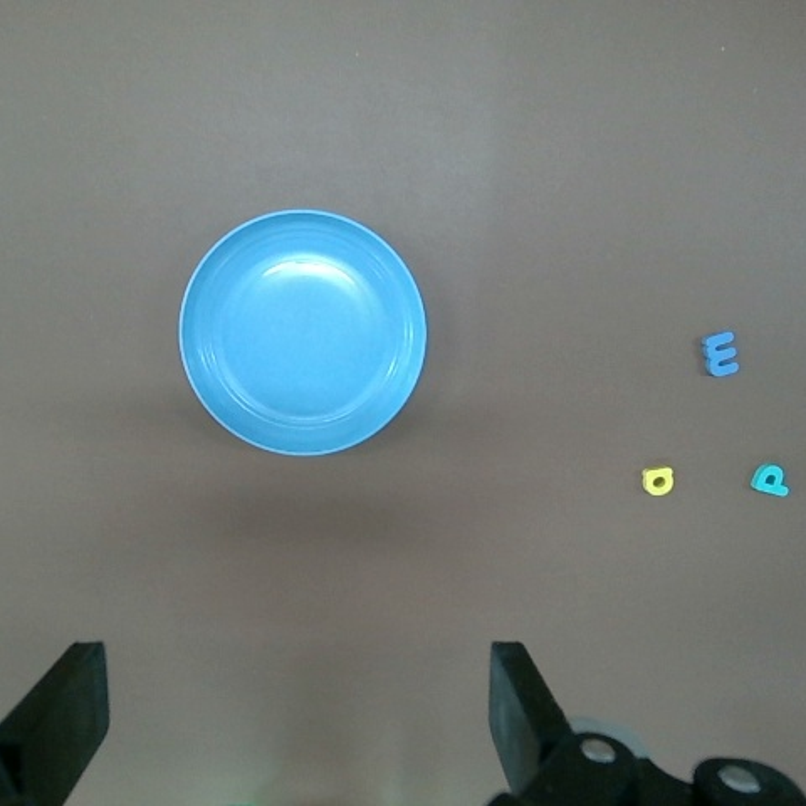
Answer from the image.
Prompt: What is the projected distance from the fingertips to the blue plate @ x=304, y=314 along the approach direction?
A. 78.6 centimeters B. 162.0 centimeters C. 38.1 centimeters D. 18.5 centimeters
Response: C.

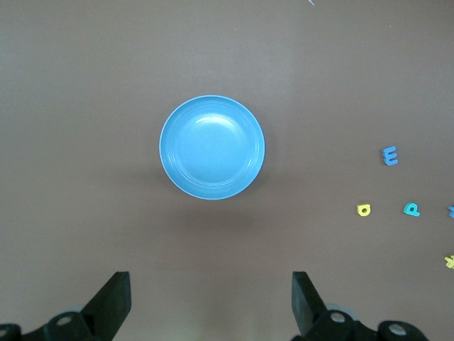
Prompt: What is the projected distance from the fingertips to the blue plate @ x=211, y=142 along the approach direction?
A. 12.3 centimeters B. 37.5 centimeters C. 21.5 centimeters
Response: B.

